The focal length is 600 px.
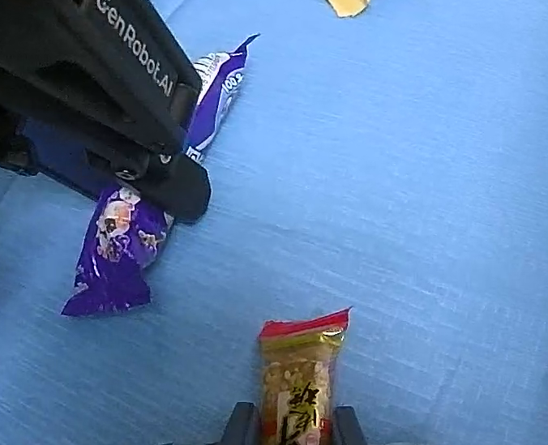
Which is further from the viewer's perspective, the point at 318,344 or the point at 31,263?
the point at 31,263

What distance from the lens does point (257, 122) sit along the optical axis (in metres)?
0.241

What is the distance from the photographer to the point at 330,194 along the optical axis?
0.709ft

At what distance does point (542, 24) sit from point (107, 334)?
23.4cm

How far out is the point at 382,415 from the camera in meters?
0.170

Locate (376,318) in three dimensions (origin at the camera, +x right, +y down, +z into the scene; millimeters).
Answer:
(32, 30, 188)

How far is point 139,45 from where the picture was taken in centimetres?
10.9

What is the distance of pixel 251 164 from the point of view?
229mm

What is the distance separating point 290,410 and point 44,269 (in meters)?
0.124

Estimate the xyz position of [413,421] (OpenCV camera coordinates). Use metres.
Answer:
(0.041, 0.058, 0.167)

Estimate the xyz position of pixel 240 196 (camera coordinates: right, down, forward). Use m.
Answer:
(-0.012, -0.009, 0.220)

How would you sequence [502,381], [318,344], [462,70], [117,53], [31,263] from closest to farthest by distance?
[117,53]
[318,344]
[502,381]
[31,263]
[462,70]

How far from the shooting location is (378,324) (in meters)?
0.186

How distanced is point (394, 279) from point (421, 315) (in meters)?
0.015

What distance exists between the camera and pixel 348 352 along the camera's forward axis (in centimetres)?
18.3

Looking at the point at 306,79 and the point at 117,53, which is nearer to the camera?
the point at 117,53

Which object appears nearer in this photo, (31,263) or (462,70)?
(31,263)

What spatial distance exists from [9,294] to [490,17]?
242mm

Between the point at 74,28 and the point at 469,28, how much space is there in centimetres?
21.8

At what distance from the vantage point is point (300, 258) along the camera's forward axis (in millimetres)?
203

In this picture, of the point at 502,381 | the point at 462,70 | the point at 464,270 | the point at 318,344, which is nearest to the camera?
the point at 318,344

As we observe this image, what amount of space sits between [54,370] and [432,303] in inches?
5.00

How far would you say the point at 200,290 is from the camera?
0.201 meters
